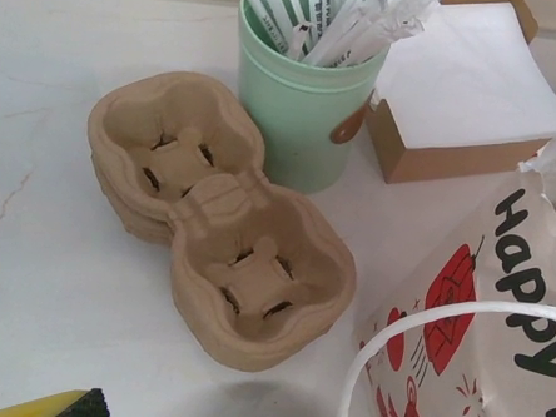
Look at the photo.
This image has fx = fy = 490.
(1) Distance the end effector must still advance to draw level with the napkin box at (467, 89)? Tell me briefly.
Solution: About 431 mm along the axis.
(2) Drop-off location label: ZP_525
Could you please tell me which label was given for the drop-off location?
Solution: ZP_525
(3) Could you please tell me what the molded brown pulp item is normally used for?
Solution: It is normally used for carrying drinks so that the cups stay upright.
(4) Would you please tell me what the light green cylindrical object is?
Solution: It is a container, shaped like a cup or bin, holding wrapped straws.
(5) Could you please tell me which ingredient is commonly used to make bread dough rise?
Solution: Yeast
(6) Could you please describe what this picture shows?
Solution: It shows a white surface with a molded cardboard cup carrier, a green container of wrapped straws, an open brown box of white paper, and part of a bag printed with the word "Happy".
